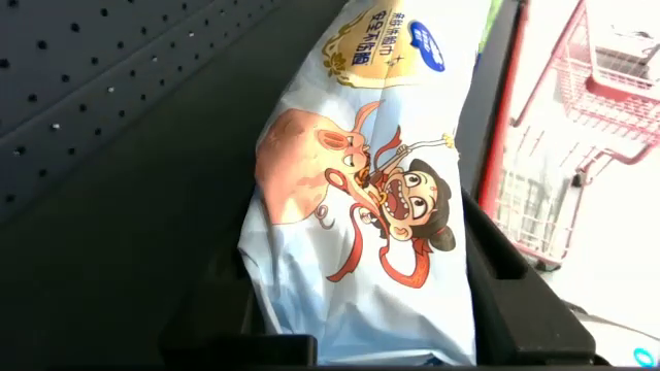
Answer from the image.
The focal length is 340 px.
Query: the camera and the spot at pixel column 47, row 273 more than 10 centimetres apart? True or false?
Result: True
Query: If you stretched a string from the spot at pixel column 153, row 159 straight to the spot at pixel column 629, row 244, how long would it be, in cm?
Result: 191.8
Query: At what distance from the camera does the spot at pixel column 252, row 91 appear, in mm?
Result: 349
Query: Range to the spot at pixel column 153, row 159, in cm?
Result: 28.5
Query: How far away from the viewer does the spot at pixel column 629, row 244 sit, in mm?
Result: 1482
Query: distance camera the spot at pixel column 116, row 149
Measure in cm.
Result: 28.3
